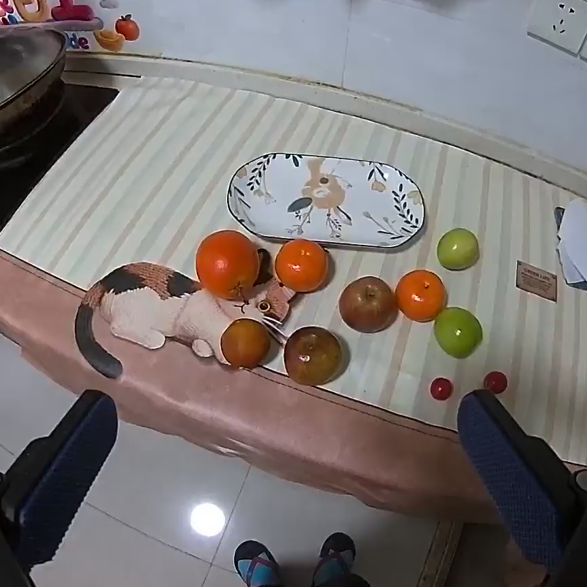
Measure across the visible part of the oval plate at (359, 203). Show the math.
Physical span ≈ 27.7 cm
Opposite edges: (227, 191), (423, 209)
Apparent span = √((423 − 227)² + (209 − 191)²) = 197 px
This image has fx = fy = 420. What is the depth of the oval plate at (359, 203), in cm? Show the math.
Depth = focal length × physical span ÷ apparent span = 420 × 27.7 ÷ 197 = 59.1 cm
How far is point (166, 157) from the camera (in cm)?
64.5
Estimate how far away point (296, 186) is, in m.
0.600
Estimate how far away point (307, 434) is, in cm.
42.9
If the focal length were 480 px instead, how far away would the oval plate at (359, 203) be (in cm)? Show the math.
Depth = focal length × physical span ÷ apparent span = 480 × 27.7 ÷ 197 = 67.5 cm
